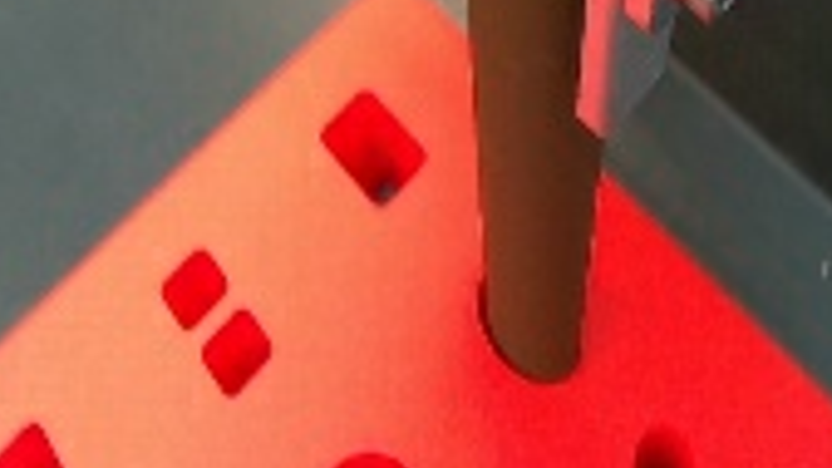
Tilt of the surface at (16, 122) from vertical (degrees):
90°
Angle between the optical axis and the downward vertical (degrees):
28°
